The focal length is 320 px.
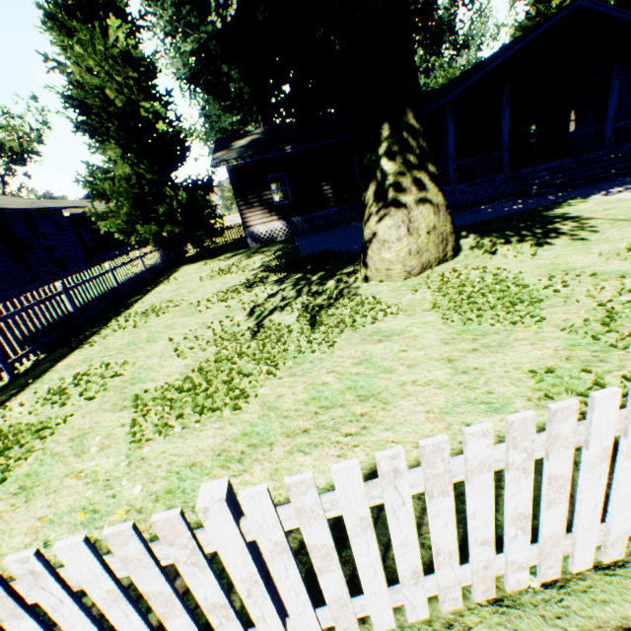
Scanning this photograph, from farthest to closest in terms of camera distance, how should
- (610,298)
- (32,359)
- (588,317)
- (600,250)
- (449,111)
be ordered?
(449,111)
(32,359)
(600,250)
(610,298)
(588,317)

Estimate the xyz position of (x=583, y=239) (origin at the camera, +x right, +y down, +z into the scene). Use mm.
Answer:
(6095, -1740, 7184)

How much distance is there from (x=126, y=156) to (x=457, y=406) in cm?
1725

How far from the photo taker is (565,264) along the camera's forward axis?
6.05 metres

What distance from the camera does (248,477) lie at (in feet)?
9.88

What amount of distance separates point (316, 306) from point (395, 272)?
200 centimetres

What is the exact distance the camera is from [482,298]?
5391 mm

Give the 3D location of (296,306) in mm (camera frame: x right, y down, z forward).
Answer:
(-443, -216, 7270)

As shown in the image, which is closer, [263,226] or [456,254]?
[456,254]

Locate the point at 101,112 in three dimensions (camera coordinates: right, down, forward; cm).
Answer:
(-965, -912, 1420)

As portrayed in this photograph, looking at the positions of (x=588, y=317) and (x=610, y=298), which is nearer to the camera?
(x=588, y=317)

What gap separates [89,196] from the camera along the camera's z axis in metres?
50.2

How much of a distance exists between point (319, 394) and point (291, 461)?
1.03m

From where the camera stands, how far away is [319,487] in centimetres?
274

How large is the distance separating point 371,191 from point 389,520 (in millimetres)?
7375

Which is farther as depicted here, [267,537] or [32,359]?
[32,359]

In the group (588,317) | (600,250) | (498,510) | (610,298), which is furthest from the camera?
(600,250)

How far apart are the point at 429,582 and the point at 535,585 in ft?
2.13

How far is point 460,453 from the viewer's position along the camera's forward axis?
2.75 meters

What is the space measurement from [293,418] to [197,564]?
2299mm

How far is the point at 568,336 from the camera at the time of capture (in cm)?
395

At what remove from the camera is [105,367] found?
6.27 metres

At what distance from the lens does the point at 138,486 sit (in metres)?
3.16
